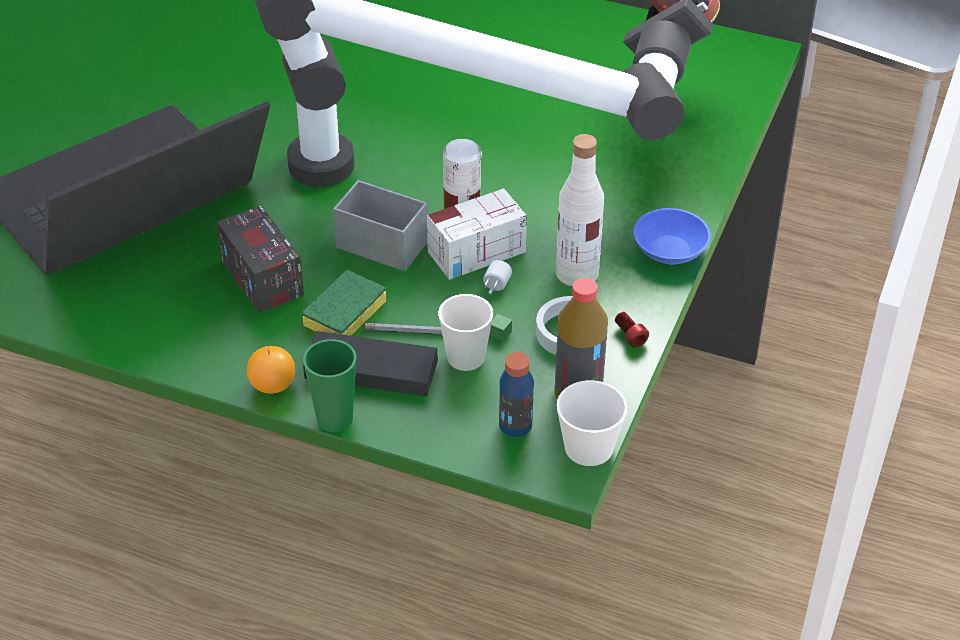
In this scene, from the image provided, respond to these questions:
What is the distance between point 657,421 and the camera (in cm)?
315.2

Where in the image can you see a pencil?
(402,328)

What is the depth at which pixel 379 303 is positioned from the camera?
2286 millimetres

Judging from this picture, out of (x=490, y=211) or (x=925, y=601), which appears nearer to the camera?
(x=490, y=211)

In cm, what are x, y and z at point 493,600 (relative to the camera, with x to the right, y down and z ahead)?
(2.3, 47.6, 285.9)

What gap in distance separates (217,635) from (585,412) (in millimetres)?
985

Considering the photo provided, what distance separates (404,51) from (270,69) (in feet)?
1.49

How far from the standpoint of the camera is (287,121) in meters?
2.59

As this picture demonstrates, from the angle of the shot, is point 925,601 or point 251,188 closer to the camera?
point 251,188

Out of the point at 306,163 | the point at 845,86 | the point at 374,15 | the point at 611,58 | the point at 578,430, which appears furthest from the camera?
the point at 845,86

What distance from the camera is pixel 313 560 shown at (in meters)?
2.92

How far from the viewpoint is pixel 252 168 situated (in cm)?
243.9

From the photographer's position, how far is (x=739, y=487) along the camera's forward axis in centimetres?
303.8

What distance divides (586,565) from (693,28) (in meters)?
0.99

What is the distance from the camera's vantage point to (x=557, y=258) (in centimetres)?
231.7

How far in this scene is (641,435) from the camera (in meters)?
3.13

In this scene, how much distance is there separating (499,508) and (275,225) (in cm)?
89.6

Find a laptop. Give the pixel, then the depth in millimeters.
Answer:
[126, 186], 2246 millimeters

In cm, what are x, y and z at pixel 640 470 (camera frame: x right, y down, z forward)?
(29.2, 27.4, 306.6)
